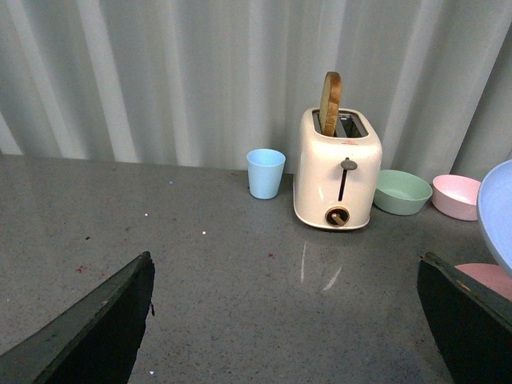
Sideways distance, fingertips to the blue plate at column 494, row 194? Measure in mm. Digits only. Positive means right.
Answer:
245
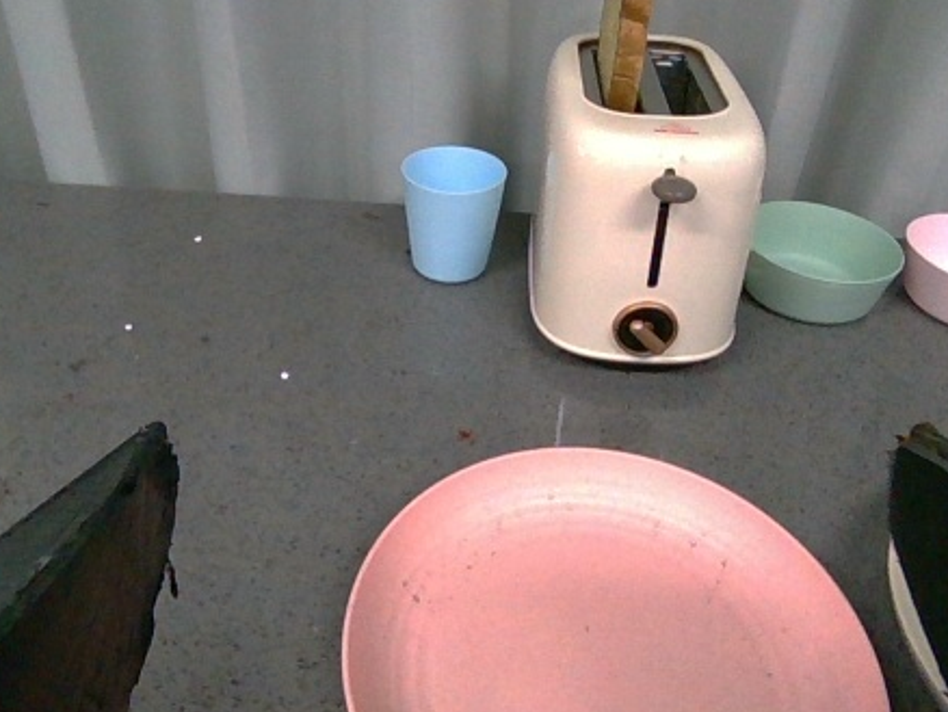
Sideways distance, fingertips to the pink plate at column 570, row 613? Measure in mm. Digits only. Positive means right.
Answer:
48
